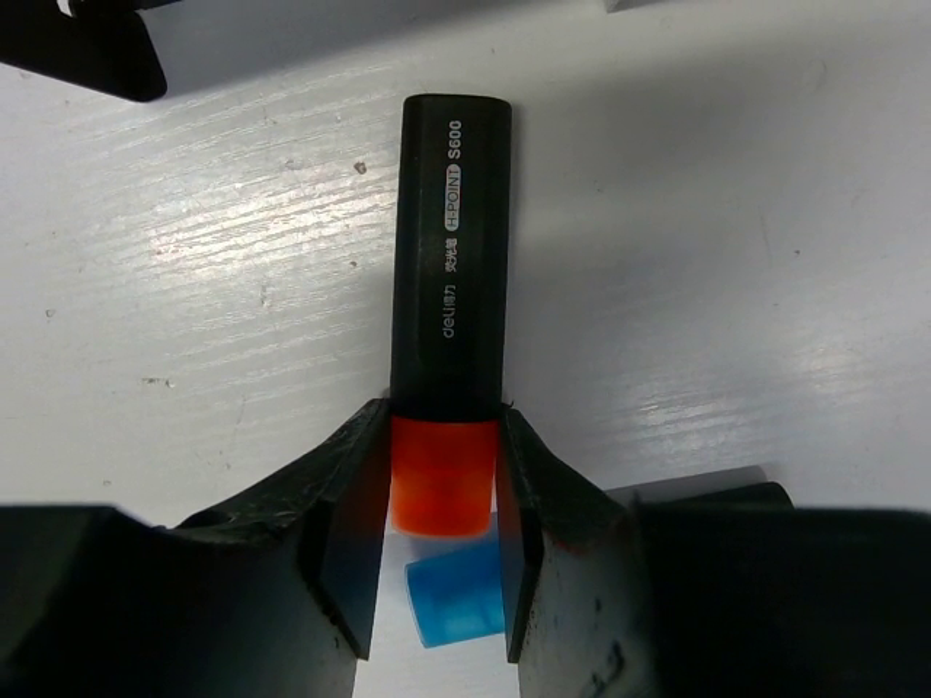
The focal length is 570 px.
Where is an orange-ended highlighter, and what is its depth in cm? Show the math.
Location: (454, 192)
Edge pixels: (440, 536), (457, 97)
Apparent span = √((457 - 440)² + (536 - 97)²) = 439 px
Actual span ≈ 10.3 cm
Distance = focal length × actual span / apparent span = 570 × 10.3 / 439 = 13.4 cm
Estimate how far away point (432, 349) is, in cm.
13.4
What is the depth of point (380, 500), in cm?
13.3
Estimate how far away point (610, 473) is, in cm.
15.7
